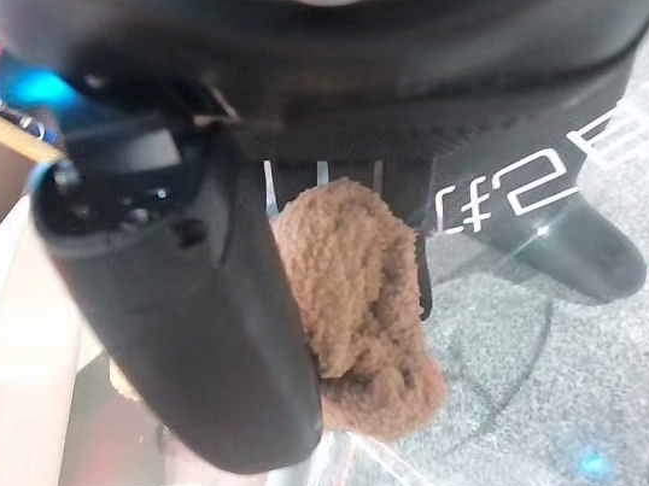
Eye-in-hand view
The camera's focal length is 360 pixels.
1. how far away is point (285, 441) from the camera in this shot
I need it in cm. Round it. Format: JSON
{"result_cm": 7}
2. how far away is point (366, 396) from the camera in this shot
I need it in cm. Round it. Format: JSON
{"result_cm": 7}
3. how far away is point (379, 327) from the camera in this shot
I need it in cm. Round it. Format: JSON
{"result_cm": 8}
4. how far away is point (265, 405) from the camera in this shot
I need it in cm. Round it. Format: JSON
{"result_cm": 6}
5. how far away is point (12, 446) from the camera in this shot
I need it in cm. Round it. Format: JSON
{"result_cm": 23}
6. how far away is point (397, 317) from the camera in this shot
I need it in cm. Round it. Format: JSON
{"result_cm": 8}
